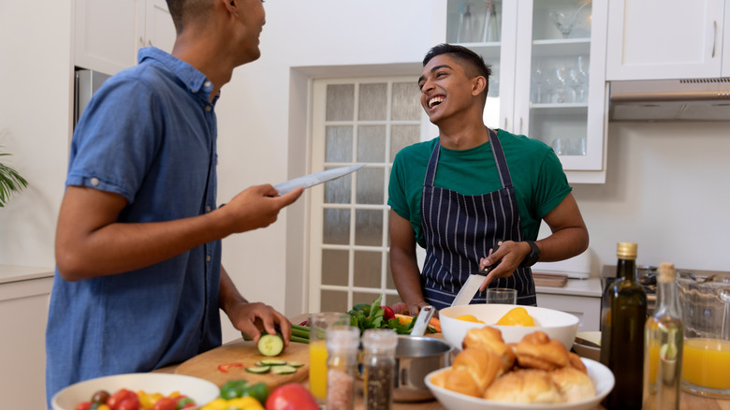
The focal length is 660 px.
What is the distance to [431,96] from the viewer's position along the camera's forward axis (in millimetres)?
2150

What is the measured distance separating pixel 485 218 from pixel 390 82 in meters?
2.24

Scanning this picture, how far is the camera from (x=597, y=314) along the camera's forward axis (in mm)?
3066

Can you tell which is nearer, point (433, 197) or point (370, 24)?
point (433, 197)

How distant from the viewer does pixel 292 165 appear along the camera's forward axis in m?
4.08

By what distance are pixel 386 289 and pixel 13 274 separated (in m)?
2.08

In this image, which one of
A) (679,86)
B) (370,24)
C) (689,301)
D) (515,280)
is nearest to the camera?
(689,301)

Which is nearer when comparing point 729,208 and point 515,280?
point 515,280

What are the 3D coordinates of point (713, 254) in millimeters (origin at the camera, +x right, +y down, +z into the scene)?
(1852, 261, 3498)

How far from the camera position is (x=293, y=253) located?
4.14 metres

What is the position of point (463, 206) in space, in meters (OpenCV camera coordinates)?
(0.31, 0.00, 2.04)

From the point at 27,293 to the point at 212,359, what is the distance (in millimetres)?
2108

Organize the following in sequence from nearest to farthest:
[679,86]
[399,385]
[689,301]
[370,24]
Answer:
[399,385], [689,301], [679,86], [370,24]

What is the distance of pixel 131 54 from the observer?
3.60 m

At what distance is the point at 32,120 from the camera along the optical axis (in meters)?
3.26

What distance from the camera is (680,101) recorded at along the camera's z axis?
10.0 ft

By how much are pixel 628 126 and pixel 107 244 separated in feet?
10.4

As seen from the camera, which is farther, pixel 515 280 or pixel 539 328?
pixel 515 280

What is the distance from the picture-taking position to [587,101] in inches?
129

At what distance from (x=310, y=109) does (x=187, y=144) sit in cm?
304

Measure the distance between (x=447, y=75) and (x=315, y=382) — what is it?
4.43 feet

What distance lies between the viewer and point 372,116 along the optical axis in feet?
13.6

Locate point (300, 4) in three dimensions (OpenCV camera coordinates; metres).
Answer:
(-0.39, -1.21, 3.96)
